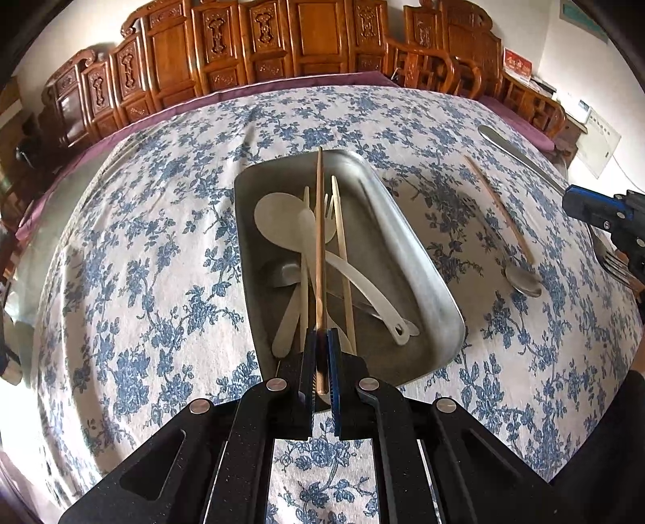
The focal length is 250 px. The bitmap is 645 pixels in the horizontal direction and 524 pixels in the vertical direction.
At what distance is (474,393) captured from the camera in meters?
0.154

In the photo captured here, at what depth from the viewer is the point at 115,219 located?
26.2 centimetres

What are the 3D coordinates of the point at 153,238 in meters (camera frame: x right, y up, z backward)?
(-0.196, 0.042, -0.238)

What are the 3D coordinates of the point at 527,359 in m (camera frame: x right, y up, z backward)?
(0.193, -0.080, -0.163)

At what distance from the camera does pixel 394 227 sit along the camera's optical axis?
191 mm

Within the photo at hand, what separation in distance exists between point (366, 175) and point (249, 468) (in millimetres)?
224

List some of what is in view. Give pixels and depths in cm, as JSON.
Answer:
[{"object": "metal tray", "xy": [407, 249], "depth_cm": 17.9}, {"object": "floral cloth", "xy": [141, 249], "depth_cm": 23.1}, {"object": "metal spoon", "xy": [523, 280], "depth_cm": 20.0}]

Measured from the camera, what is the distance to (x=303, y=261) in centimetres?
19.6

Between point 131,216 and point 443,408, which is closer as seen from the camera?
point 443,408

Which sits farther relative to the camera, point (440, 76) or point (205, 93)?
point (205, 93)

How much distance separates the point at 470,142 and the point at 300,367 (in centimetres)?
47.6

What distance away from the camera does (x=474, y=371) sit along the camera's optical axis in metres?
0.164

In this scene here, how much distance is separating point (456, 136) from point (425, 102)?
175 mm

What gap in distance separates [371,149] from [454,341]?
0.923 feet

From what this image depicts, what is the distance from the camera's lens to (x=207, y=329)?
186 mm

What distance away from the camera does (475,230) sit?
239mm

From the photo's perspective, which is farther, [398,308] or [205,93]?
[205,93]

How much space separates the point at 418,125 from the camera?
0.368 meters
